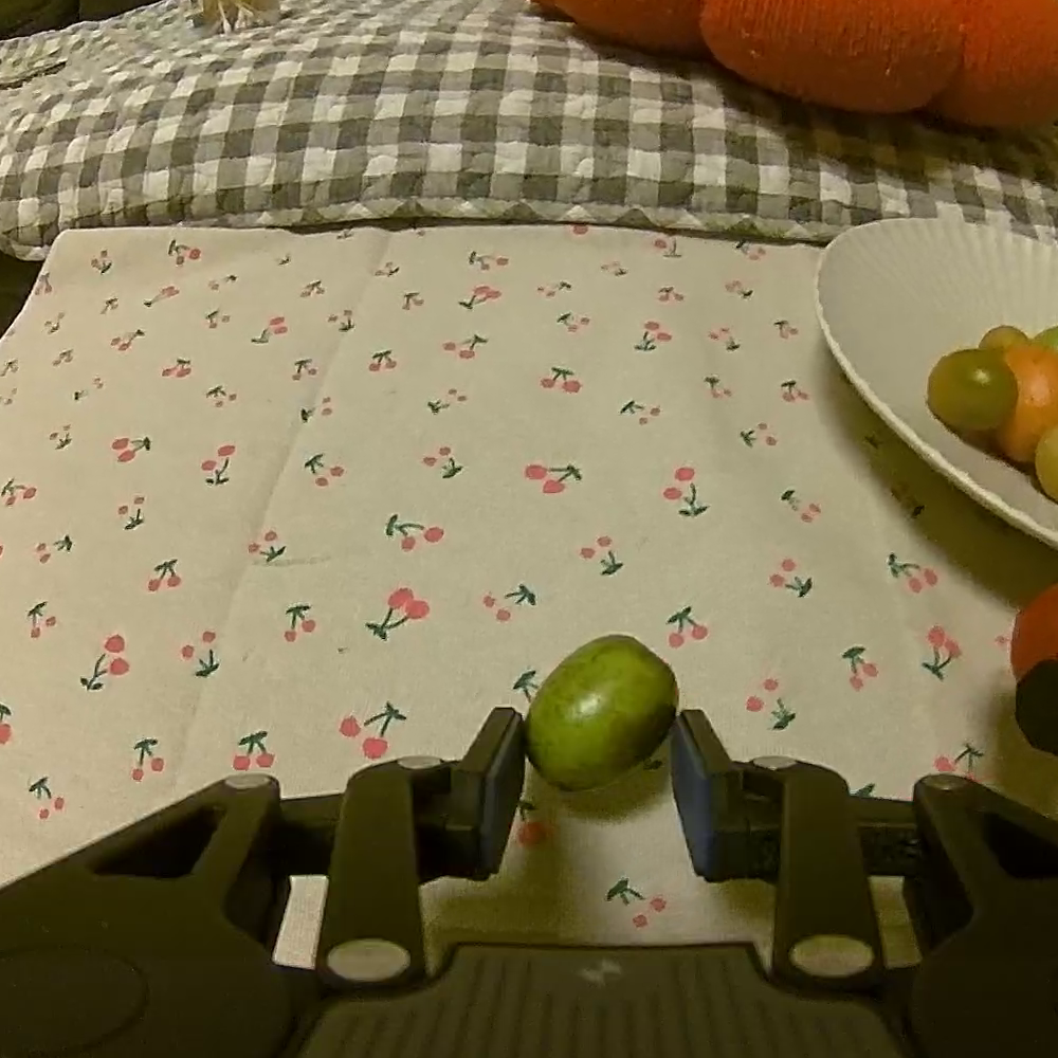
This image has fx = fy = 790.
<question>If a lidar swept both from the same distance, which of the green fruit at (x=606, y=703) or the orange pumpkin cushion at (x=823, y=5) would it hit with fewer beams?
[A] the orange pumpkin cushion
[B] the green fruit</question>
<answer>[B] the green fruit</answer>
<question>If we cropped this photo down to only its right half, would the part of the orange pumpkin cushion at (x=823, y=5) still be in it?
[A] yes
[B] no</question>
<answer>[A] yes</answer>
